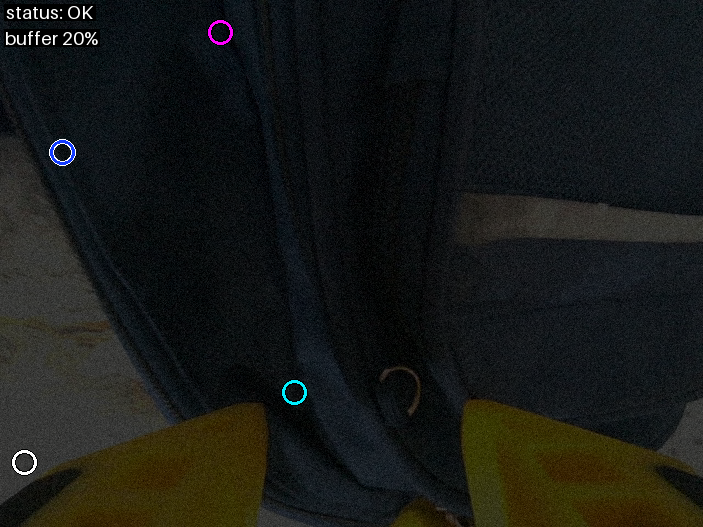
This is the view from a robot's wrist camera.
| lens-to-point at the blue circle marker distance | 3.1 inches |
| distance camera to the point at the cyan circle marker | 4.4 inches |
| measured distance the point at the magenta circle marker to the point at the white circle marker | 5.9 inches |
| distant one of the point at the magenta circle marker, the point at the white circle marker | the point at the white circle marker |
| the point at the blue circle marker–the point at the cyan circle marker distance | 2.9 inches |
